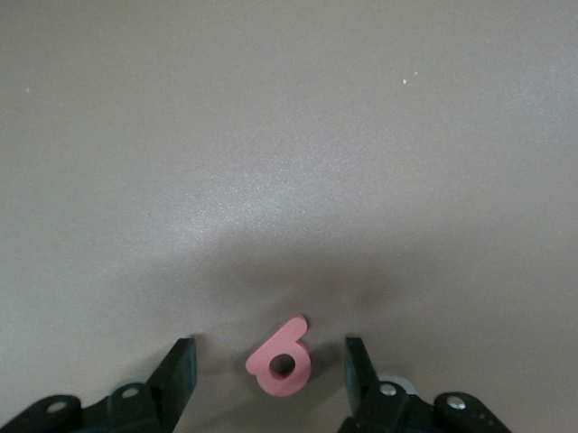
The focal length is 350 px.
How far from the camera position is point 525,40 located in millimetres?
166

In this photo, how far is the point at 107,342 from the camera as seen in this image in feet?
0.518

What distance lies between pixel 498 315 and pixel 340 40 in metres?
0.147

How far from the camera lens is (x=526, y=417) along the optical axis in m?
0.155

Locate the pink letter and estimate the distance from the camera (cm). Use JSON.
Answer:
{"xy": [281, 362], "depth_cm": 15.7}

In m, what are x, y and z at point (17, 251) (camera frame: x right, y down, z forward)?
(-0.127, 0.014, 0.160)

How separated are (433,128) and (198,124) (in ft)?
0.362

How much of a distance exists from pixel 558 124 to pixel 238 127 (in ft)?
0.493

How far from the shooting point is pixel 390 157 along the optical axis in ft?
0.533

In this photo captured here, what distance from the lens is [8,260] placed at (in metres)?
0.160

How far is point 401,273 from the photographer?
0.160 meters

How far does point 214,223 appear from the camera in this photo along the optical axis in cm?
16.1

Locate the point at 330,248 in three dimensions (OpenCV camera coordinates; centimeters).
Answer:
(1.7, 1.3, 16.0)

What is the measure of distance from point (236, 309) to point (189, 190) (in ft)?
0.193

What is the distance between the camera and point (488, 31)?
16.6 centimetres
